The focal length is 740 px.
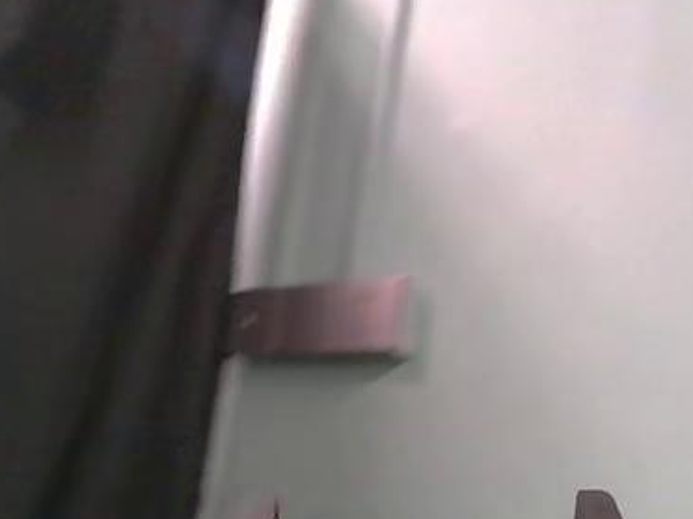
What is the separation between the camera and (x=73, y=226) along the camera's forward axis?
0.892 m

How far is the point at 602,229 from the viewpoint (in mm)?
747

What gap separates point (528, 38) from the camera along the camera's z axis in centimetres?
88.2

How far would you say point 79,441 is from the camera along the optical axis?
0.860 meters

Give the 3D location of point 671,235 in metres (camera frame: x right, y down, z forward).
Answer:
(0.318, -0.024, 0.703)

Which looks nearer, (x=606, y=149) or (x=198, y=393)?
(x=606, y=149)

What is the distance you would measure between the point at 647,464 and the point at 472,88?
0.488 meters

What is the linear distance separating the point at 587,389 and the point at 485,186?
0.874ft

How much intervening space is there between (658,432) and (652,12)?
0.459m

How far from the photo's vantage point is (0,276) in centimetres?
83.1

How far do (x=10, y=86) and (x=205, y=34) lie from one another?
302 millimetres

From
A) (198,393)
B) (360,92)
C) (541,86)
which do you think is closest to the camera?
(541,86)

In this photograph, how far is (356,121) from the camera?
1008 mm

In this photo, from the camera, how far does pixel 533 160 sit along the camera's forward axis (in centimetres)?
82.2

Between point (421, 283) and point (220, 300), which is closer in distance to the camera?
point (421, 283)

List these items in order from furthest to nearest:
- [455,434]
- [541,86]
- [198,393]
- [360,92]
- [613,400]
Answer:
[360,92]
[198,393]
[541,86]
[455,434]
[613,400]

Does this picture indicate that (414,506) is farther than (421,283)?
No

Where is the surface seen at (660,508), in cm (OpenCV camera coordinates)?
(27.5, 21.8, 63.1)

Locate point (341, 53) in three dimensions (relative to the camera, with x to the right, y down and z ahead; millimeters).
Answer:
(-6, -304, 1074)

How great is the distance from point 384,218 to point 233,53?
1.226ft

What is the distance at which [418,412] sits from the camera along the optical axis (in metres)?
0.798

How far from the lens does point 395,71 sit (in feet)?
3.268

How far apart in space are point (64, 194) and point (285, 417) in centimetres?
37.9
